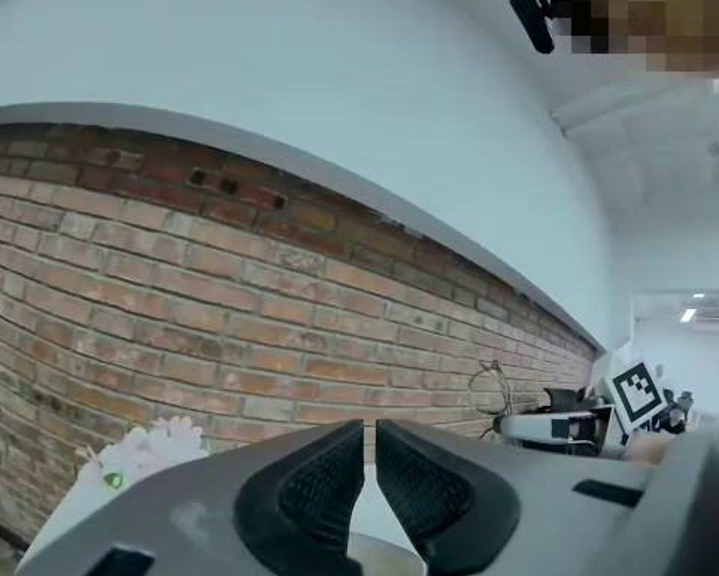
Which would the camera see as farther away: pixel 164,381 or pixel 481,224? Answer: pixel 481,224
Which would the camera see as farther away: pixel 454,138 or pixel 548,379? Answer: pixel 548,379
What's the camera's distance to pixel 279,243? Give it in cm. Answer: ~49.0 cm
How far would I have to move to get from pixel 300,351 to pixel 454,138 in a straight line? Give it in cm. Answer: ~70.5 cm
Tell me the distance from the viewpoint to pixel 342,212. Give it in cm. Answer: ~55.8 cm
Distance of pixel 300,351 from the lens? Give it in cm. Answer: ~48.8 cm
